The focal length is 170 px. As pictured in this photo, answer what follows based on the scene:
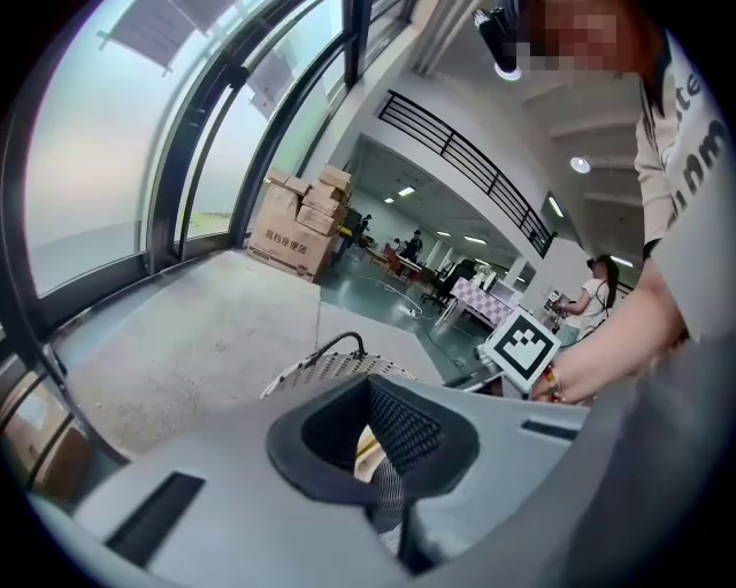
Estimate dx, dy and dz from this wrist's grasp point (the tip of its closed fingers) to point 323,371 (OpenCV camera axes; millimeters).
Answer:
(-100, 119, 233)

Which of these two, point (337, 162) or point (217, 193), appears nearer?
point (217, 193)

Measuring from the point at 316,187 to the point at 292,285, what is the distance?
2.785 feet

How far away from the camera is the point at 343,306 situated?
4.838 ft

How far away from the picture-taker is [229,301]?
805 millimetres

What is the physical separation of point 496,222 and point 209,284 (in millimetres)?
5383

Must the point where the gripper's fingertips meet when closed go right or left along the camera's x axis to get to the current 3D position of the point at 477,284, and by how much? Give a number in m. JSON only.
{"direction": "right", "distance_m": 1.569}

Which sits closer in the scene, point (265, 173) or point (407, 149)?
point (265, 173)

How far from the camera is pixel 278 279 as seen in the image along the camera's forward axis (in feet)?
4.248

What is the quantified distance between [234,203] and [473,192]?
4473mm

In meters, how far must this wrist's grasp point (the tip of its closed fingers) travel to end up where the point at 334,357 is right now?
0.256

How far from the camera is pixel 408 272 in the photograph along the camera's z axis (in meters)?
4.154

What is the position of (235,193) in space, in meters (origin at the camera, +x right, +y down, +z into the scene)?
(-1.035, -0.765, 1.061)

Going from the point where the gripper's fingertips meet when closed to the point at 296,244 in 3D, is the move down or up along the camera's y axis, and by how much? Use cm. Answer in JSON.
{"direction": "up", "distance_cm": 45.3}

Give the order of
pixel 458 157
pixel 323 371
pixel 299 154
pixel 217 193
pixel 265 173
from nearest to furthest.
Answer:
pixel 323 371 < pixel 217 193 < pixel 265 173 < pixel 299 154 < pixel 458 157

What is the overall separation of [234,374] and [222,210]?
1215 mm

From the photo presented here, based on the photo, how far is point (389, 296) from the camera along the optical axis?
2.437 meters

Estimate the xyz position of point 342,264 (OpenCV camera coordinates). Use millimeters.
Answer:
(-400, -415, 2727)

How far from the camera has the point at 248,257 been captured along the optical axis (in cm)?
133.6

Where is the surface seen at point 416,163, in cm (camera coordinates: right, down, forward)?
(101.3, -260.1, 300.7)

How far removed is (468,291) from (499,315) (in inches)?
19.47

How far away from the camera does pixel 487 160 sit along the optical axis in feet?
10.280

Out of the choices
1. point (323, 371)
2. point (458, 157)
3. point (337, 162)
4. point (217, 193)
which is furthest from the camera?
point (458, 157)

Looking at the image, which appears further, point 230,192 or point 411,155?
point 411,155

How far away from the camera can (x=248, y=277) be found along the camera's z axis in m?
1.100

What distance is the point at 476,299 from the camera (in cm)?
199.0

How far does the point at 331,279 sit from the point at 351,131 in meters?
2.265
